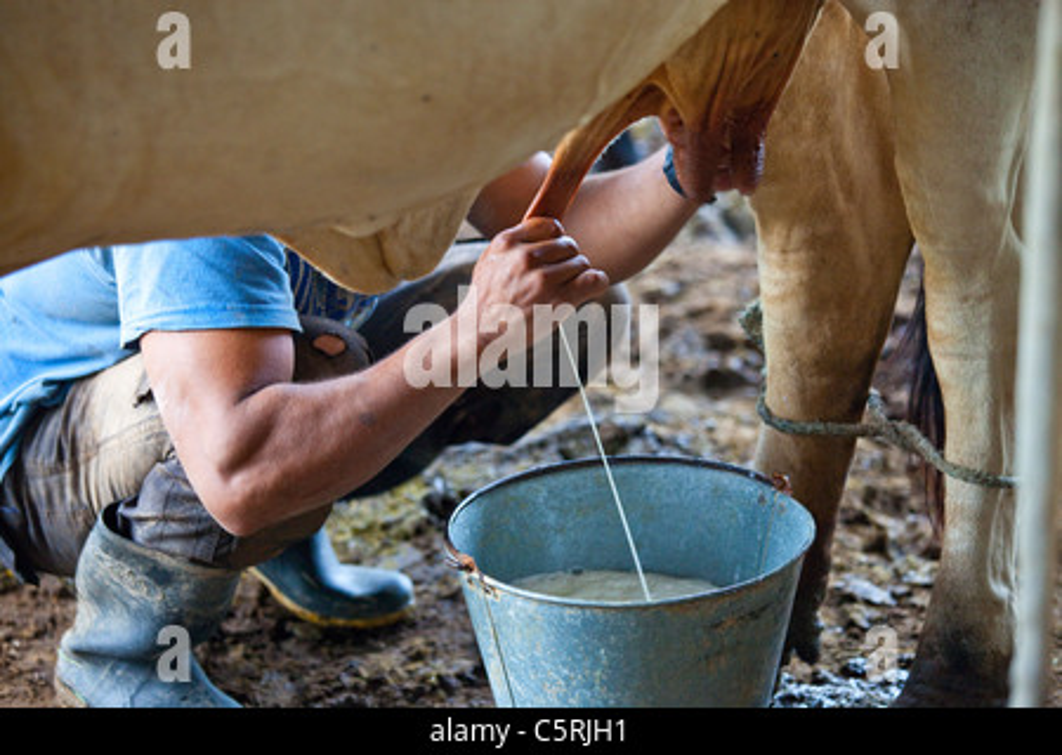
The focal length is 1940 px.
Do you know how wide the metal bucket at pixel x=633, y=635 is?

0.3m

What distance separates the rope tied around cow leg at pixel x=869, y=423 from the camera?

1.8m

Is the breadth of the muddy boot at pixel x=138, y=626 smaller than 0.08m?

no

Looking at this photo, what's the depth of the muddy boot at pixel x=138, y=626?

1.7m

What's the distance from my viewpoint to the metal bucket at pixel x=633, y=635?

1.5m

